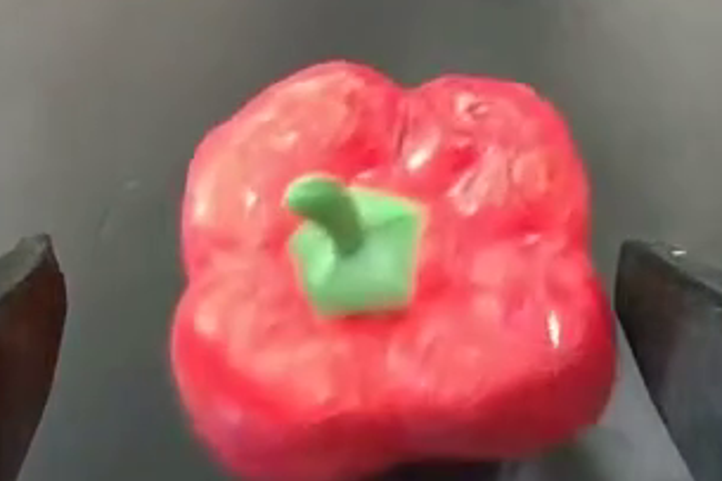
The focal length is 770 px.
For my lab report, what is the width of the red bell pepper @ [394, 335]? Approx. 0.055 m.
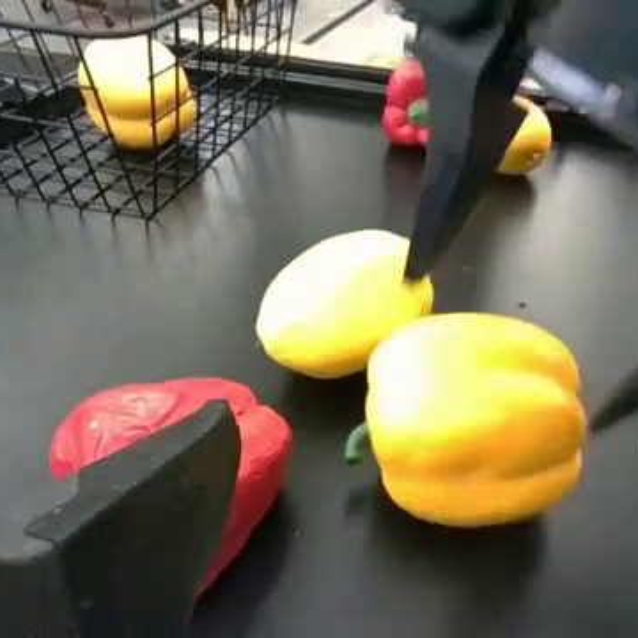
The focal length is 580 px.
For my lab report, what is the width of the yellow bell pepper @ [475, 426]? Approx. 0.074 m.
